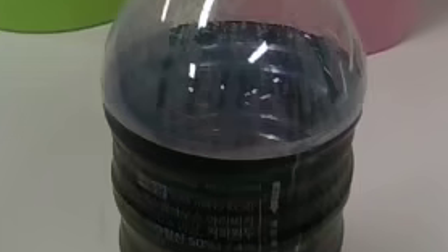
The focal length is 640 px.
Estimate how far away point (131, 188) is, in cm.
16.1
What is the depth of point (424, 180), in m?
0.324
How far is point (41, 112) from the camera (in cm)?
36.8
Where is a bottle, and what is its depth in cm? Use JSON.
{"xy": [236, 136], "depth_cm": 14.1}
